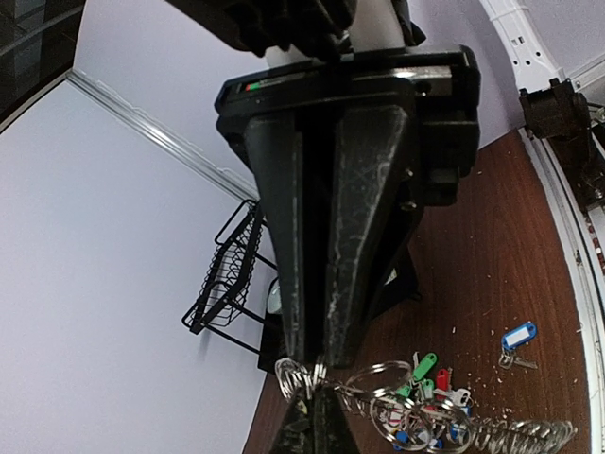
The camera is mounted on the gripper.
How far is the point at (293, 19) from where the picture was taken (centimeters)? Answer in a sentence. Looking through the camera, the point at (293, 19) is about 6 centimeters away.
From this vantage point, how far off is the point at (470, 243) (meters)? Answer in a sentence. The distance from the camera to the point at (470, 243) is 0.48 meters.
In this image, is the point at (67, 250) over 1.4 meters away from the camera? No.
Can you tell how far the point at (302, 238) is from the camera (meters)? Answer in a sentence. Seen from the camera, the point at (302, 238) lies at a depth of 0.09 meters.
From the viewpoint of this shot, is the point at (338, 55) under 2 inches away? No.
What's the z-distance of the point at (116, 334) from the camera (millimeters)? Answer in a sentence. From where the picture was taken, the point at (116, 334) is about 589 millimeters away.
